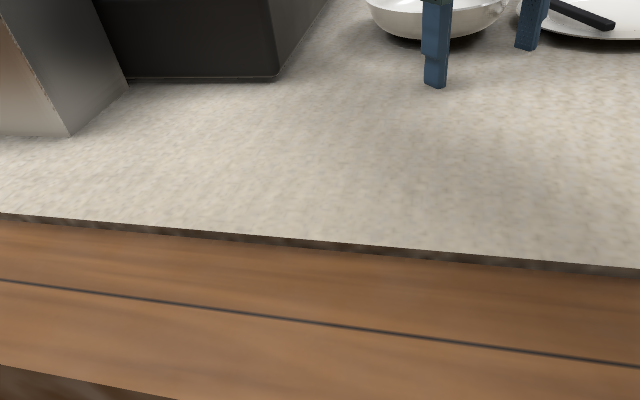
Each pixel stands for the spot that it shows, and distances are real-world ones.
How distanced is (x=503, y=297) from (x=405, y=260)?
2.14 inches

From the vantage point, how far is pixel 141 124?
39.0cm

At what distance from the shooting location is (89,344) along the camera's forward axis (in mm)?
222

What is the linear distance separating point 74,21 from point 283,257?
1.015 ft

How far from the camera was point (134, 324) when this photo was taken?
0.228 m

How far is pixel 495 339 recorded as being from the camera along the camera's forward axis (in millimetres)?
199

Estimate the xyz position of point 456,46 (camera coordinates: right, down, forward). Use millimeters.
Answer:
(146, -165, 448)

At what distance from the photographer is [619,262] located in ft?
0.704

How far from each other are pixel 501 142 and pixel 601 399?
7.19 inches

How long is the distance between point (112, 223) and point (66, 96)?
0.548 ft

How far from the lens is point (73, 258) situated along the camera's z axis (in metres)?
0.273

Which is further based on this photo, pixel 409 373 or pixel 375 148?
pixel 375 148

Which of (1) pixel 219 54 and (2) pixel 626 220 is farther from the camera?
(1) pixel 219 54

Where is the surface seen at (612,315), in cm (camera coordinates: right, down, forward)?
(14.1, 5.6, 20.1)

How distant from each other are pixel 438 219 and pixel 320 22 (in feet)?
1.314

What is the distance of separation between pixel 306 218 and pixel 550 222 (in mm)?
144

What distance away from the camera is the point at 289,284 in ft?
0.779

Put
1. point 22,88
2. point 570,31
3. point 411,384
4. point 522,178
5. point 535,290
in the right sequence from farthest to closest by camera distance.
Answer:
point 570,31, point 22,88, point 522,178, point 535,290, point 411,384

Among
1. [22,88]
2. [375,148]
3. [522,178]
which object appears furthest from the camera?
[22,88]

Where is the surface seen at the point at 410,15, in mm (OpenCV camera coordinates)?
(90, -183, 414)

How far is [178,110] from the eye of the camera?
0.404m

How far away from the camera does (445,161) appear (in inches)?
11.64

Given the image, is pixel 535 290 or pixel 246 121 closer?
pixel 535 290
